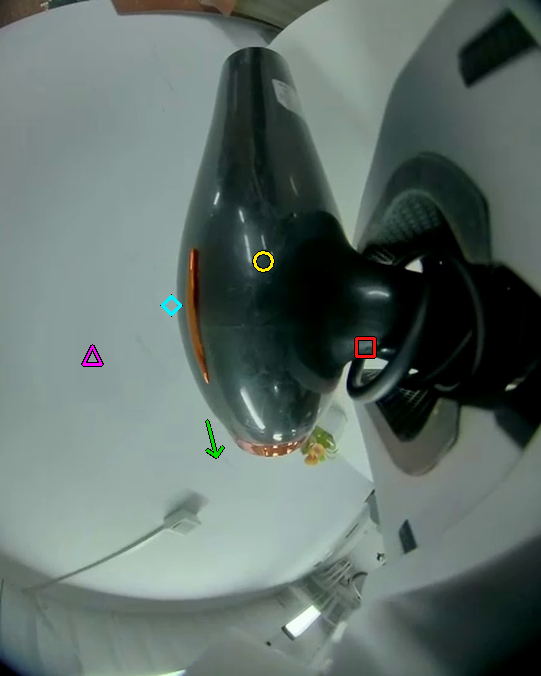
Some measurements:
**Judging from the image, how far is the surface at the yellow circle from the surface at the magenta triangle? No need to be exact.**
About 17 in.

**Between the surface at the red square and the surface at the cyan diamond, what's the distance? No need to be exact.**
About 16 in.

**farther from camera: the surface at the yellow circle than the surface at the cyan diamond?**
No.

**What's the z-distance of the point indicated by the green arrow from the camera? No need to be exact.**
About 20 in.

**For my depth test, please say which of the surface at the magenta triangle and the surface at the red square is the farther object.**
The surface at the magenta triangle.

